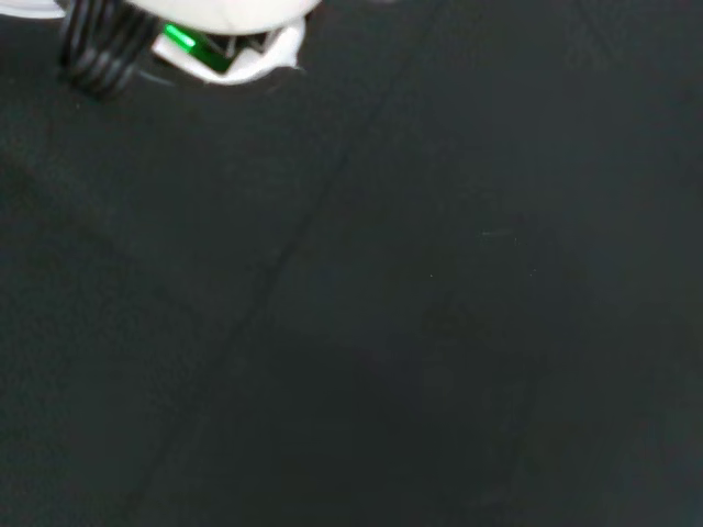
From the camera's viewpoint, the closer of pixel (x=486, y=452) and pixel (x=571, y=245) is pixel (x=486, y=452).
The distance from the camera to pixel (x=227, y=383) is 33.8 centimetres.
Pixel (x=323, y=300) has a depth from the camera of 38.0 centimetres.
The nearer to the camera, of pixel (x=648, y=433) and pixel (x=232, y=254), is pixel (x=232, y=254).
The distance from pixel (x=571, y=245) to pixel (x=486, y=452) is 18.4 centimetres.
